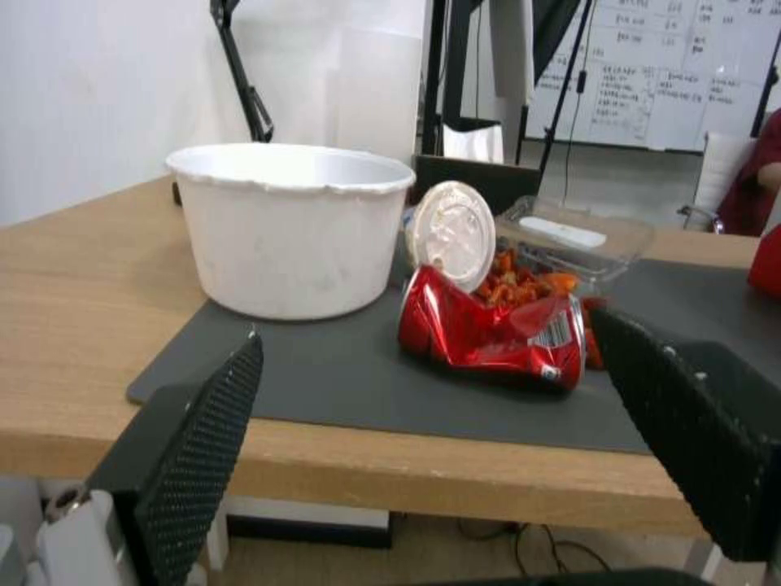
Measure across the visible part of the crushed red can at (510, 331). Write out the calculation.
True size: about 12.3 cm
Edges: (402, 308), (582, 347)
Size in pixels = sqrt((582 - 402)^2 + (347 - 308)^2) = 184 px
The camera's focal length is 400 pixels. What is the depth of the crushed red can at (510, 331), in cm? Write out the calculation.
Depth = focal length * true size / size in pixels = 400 * 12.3 / 184 = 26.7 cm
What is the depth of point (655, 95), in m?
2.372
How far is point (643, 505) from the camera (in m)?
0.211
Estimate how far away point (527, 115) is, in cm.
240.4
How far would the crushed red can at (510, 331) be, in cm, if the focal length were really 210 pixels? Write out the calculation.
Depth = focal length * true size / size in pixels = 210 * 12.3 / 184 = 14.0 cm
